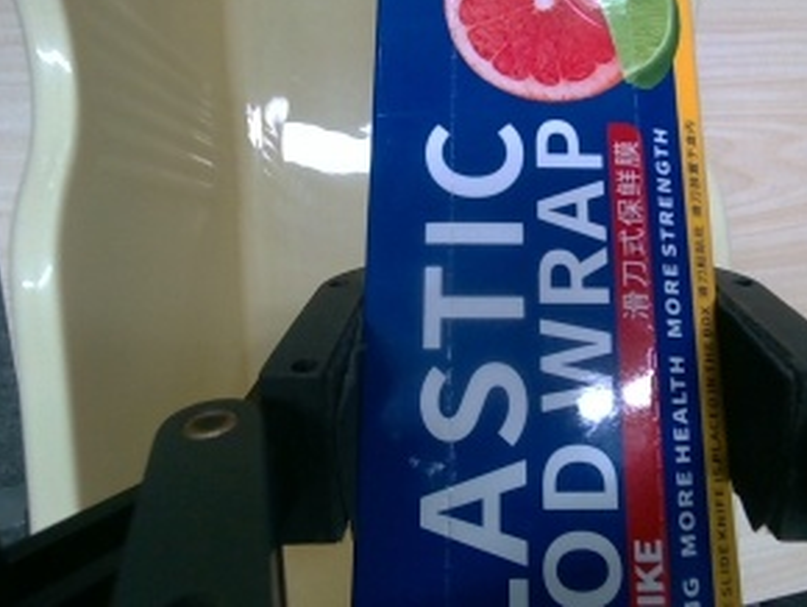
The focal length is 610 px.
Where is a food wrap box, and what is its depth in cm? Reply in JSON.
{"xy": [544, 488], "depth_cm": 8.2}
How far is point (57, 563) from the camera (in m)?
0.061
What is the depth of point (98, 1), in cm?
15.6
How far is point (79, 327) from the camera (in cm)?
13.5
